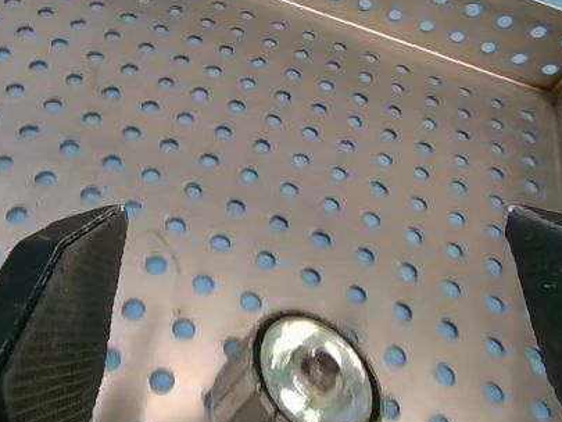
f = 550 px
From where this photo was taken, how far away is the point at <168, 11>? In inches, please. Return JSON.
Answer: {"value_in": 9.2}
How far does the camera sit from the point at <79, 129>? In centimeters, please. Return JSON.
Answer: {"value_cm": 18.5}
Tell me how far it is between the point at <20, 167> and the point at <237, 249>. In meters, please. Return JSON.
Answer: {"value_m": 0.076}
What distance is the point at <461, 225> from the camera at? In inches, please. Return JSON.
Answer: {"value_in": 7.9}
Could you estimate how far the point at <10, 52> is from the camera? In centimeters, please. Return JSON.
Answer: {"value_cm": 19.8}
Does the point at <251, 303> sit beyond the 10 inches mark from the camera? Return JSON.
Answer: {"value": false}
